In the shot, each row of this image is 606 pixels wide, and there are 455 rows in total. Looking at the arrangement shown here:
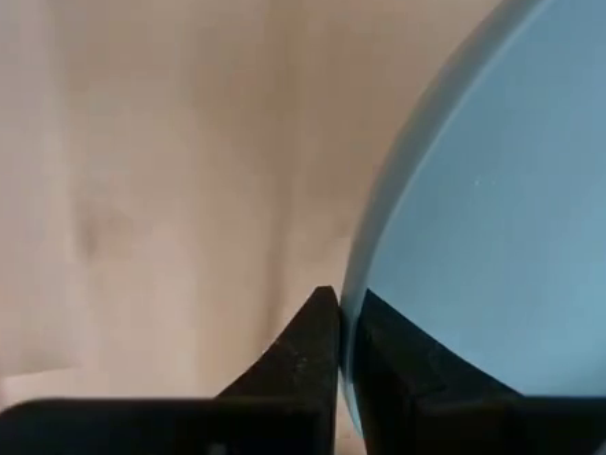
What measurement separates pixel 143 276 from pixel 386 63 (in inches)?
5.68

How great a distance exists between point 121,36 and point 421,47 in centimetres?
12.3

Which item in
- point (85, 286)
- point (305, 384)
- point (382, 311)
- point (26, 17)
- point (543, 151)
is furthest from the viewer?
point (85, 286)

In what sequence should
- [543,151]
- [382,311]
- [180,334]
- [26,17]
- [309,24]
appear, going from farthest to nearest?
1. [180,334]
2. [309,24]
3. [26,17]
4. [543,151]
5. [382,311]

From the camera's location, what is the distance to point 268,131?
0.622ft

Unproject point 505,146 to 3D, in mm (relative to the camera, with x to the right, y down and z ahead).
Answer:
(49, -19, 106)

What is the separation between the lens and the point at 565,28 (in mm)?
94

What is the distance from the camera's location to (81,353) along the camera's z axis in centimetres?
21.0

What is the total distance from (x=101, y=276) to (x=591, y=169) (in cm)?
18.8

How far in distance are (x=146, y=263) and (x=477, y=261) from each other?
0.142 metres

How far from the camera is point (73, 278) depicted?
19.1cm

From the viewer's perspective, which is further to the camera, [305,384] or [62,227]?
[62,227]

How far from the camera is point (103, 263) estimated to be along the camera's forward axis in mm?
193

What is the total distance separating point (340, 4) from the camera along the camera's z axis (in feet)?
0.574

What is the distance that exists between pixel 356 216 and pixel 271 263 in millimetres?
49

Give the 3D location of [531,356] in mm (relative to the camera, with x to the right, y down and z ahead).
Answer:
(78, 44, 150)

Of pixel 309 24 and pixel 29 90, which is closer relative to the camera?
pixel 29 90

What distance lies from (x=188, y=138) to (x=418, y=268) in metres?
0.111

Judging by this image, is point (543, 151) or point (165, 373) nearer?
point (543, 151)

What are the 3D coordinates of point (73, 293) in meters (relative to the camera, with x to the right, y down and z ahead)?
(-0.101, 0.029, 0.194)

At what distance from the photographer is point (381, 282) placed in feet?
0.364

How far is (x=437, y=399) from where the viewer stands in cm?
5.7

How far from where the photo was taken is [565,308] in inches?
5.72
